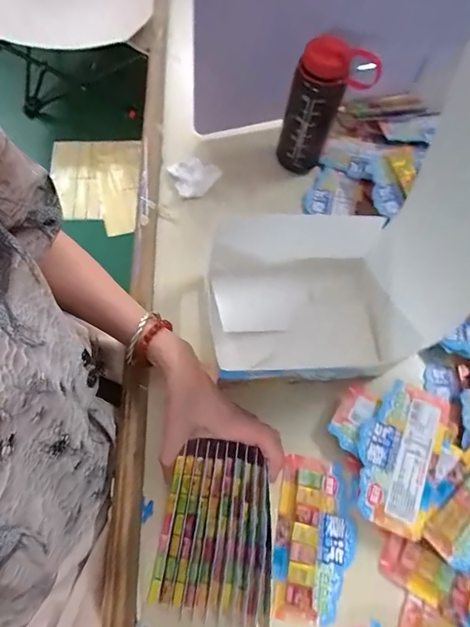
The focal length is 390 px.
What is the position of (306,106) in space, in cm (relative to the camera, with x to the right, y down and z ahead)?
(8.8, -25.5, 47.8)

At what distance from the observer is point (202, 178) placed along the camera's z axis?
1.763ft

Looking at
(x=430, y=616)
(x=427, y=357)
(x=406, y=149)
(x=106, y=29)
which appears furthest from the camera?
(x=106, y=29)

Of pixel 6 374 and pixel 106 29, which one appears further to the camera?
pixel 106 29

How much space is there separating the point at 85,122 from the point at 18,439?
144.2 centimetres

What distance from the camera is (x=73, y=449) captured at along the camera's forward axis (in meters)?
0.309

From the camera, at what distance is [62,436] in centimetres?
29.6

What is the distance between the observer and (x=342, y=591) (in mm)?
379

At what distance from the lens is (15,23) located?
1.443 metres

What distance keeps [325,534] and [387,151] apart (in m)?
0.501

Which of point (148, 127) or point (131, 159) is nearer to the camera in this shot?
point (148, 127)

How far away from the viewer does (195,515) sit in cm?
35.8

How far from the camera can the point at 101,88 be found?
139.3cm

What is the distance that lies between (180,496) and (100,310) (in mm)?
197

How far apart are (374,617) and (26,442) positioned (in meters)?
0.357

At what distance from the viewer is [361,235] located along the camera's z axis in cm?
46.2

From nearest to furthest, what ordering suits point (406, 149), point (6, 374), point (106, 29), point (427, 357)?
point (6, 374)
point (427, 357)
point (406, 149)
point (106, 29)

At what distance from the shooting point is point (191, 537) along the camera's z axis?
1.150 feet

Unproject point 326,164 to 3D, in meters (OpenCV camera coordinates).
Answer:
(0.139, -0.226, 0.588)

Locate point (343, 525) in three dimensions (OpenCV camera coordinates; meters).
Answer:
(0.111, 0.217, 0.396)

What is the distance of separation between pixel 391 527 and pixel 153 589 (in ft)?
0.747

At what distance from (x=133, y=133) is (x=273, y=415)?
4.123 ft
